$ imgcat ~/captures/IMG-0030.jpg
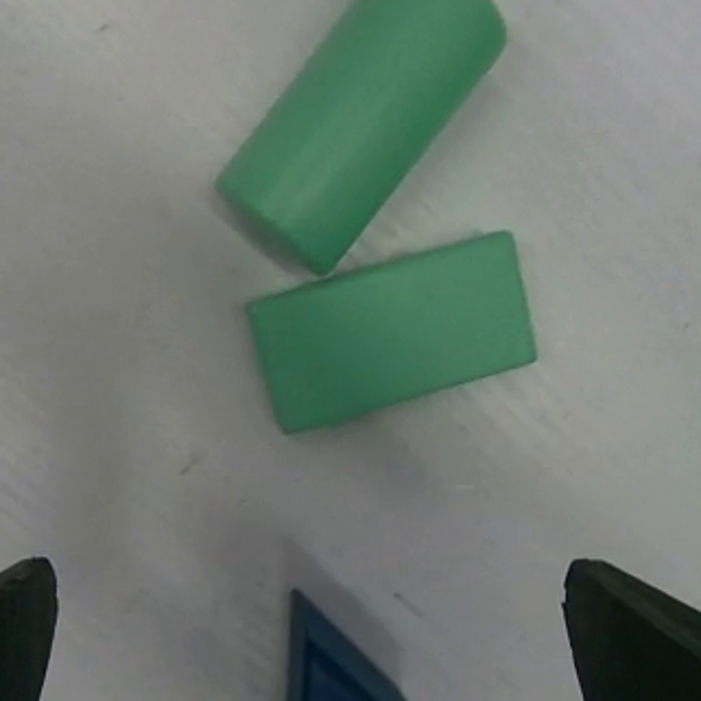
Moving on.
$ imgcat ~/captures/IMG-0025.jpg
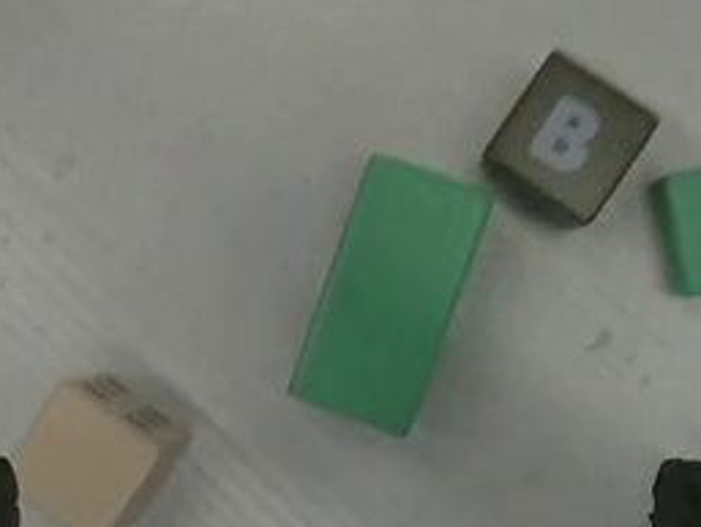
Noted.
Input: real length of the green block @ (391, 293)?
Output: 58 mm
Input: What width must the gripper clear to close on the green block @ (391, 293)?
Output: 29 mm
